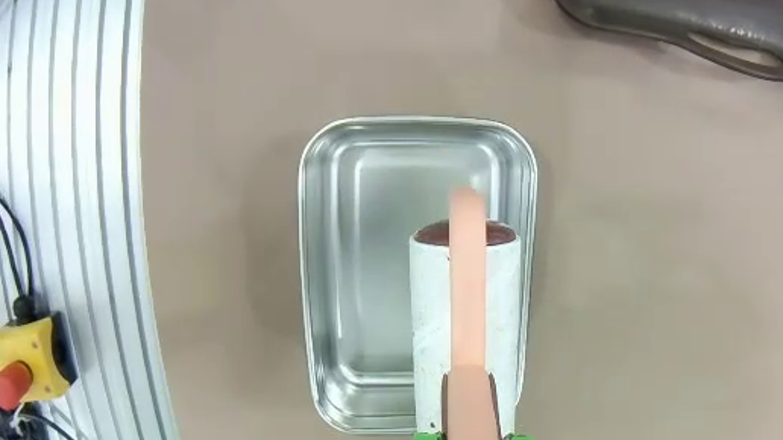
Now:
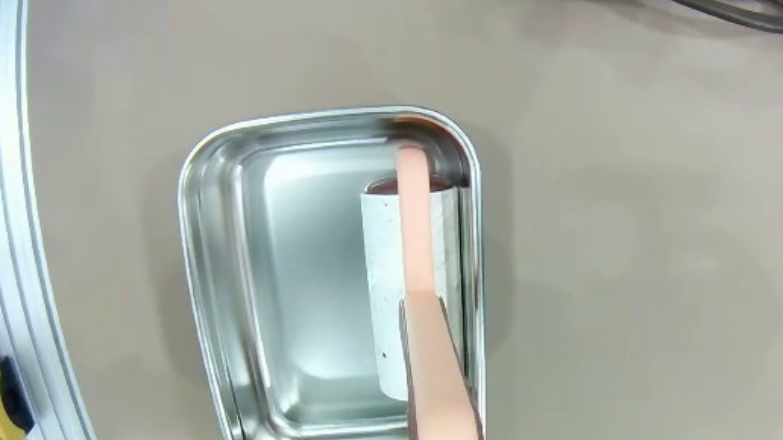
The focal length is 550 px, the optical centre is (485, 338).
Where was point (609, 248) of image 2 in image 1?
[624, 244]
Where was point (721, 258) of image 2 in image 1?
[714, 260]
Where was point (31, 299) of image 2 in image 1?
[91, 259]
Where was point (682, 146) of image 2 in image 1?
[687, 167]
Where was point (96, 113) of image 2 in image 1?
[209, 94]
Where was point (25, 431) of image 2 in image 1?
[68, 383]
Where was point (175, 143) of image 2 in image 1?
[280, 128]
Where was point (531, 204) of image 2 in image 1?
[566, 204]
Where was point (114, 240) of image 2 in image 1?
[214, 204]
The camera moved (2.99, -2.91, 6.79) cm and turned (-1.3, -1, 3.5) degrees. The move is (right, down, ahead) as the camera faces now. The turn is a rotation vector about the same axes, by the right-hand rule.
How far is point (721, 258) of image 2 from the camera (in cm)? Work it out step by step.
Match in image 1: (714, 260)
Lens distortion: too large to triangulate
Depth ≈ 31.4 cm
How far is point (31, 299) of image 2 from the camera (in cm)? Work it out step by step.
Match in image 1: (91, 259)
Lens distortion: too large to triangulate
Depth ≈ 38.0 cm
